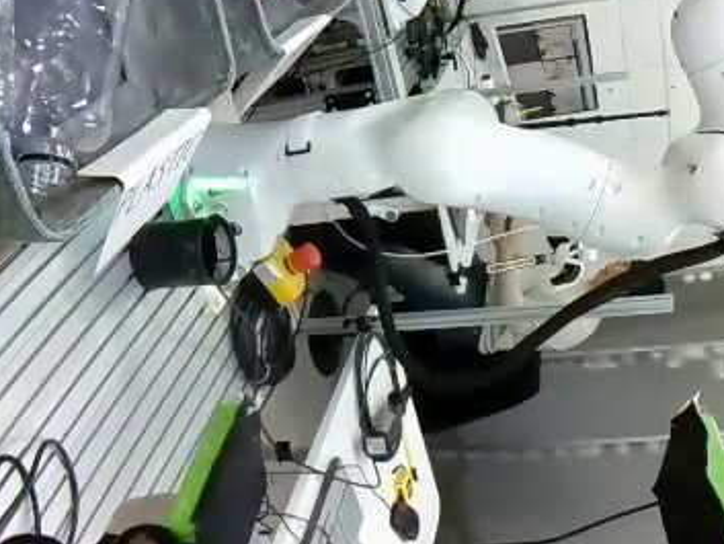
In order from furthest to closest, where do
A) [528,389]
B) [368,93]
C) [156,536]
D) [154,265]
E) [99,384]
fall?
[528,389] → [368,93] → [154,265] → [99,384] → [156,536]

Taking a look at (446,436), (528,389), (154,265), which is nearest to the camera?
(154,265)

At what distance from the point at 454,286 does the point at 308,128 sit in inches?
53.98

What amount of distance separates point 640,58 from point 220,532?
3.165 metres

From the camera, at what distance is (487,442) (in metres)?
3.191

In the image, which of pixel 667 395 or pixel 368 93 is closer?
pixel 368 93

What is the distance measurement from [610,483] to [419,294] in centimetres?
132.1

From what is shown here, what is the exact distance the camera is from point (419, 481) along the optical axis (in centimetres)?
146.4

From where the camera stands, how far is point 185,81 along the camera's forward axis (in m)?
0.626

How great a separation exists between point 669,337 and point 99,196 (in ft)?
11.231

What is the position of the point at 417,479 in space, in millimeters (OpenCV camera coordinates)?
(108, 415, 1446)

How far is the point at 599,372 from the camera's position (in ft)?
11.014

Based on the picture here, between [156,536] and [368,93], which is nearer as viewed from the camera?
[156,536]

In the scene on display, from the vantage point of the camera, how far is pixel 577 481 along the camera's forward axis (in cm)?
290.9

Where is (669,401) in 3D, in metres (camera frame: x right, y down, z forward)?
(1.370, 0.589, 3.103)

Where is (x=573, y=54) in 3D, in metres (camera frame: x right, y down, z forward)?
(0.749, -0.775, 2.498)

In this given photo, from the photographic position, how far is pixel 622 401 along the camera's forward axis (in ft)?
10.441

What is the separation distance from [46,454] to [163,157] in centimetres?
35.0

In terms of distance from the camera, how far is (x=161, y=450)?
868 mm

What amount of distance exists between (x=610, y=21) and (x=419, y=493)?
6.947 ft

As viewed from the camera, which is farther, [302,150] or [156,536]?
[302,150]

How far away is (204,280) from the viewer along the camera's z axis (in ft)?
2.809

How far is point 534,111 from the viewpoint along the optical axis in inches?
106.66
